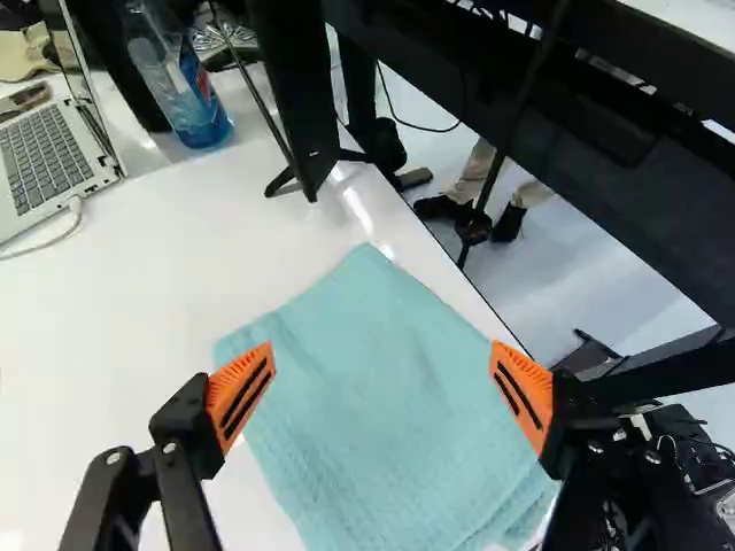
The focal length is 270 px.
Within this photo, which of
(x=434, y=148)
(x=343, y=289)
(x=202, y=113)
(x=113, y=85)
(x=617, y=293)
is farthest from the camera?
(x=434, y=148)

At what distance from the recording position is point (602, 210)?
0.918 ft

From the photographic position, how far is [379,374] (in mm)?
240

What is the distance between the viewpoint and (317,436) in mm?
217

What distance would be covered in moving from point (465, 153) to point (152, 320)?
67.69 inches

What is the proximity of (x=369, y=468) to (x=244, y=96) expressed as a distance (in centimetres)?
59.0

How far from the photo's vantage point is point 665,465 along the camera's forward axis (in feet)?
0.303

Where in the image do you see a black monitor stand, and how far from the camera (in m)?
[303,138], 0.248 m

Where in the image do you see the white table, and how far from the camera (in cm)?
(125,310), 27.8 cm

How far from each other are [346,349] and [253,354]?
105mm

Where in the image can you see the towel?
(368, 390)

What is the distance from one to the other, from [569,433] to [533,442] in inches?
1.09

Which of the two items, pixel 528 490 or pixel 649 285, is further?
pixel 649 285

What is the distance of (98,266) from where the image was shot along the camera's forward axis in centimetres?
30.6

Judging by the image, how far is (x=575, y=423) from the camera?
0.108 m

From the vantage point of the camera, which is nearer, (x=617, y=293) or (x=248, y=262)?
(x=248, y=262)

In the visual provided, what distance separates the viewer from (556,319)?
108.6 cm

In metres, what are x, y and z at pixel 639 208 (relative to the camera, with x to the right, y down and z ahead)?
(0.238, -0.070, 0.246)

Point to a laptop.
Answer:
(52,162)

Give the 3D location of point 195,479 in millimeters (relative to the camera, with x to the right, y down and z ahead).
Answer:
(-63, 68, 94)

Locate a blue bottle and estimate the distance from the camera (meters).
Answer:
[184, 86], 0.346 meters

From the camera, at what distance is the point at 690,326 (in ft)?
3.512
